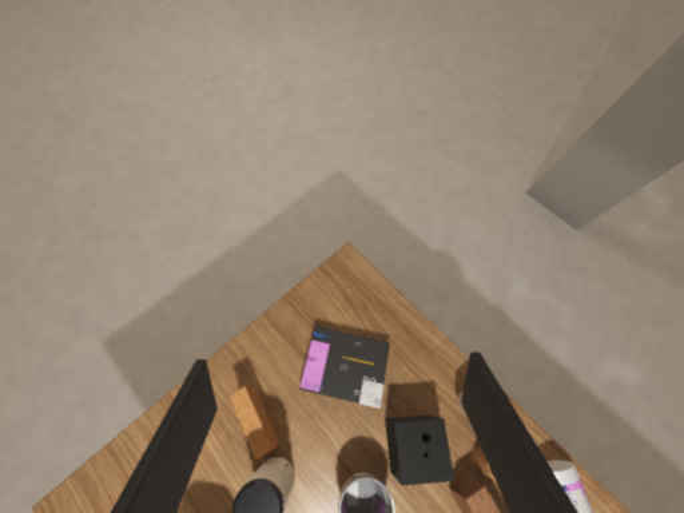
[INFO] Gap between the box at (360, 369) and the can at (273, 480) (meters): 0.092
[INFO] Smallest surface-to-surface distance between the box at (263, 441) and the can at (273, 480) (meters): 0.010
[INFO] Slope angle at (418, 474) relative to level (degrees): 0
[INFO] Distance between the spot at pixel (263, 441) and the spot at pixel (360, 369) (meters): 0.164
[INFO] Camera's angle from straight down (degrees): 24
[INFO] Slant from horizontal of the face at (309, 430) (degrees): 0
